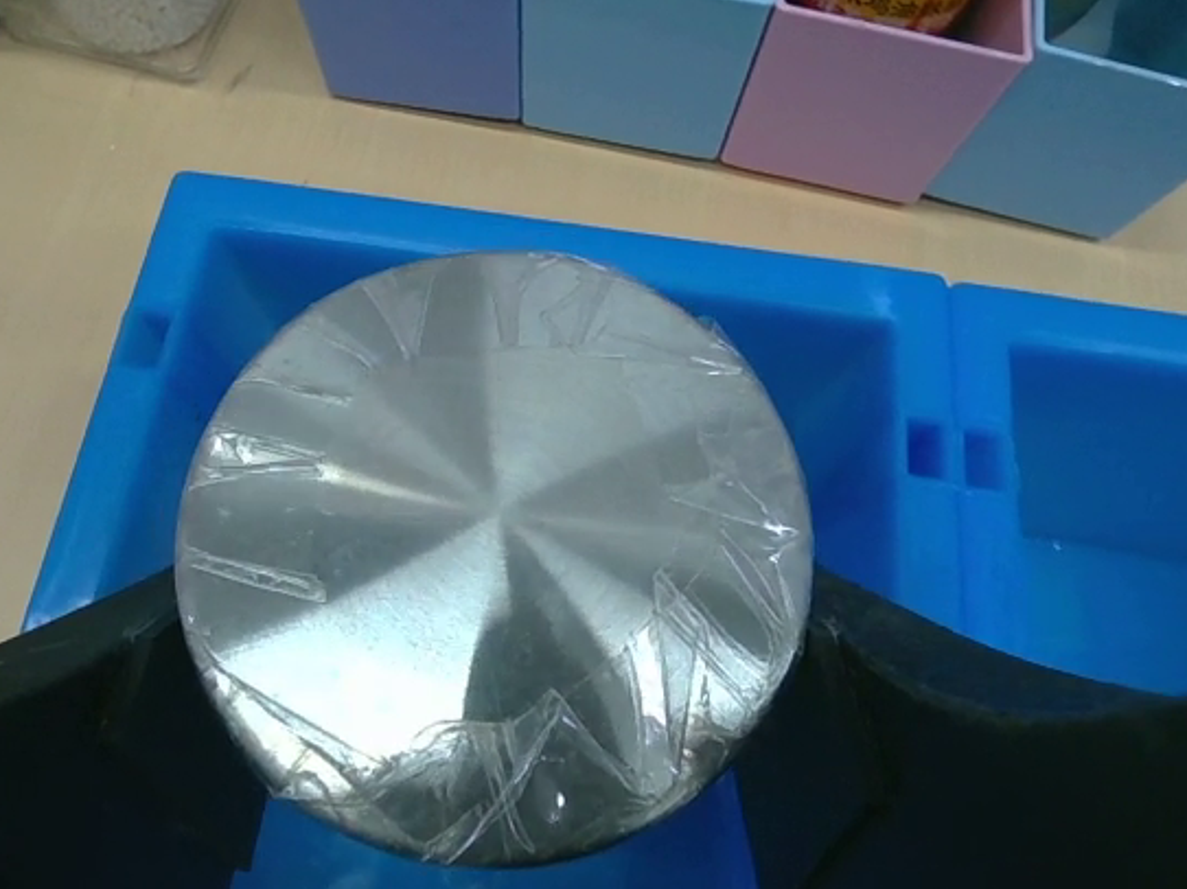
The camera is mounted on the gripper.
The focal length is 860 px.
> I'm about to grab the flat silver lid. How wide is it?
Approx. 2.6in.
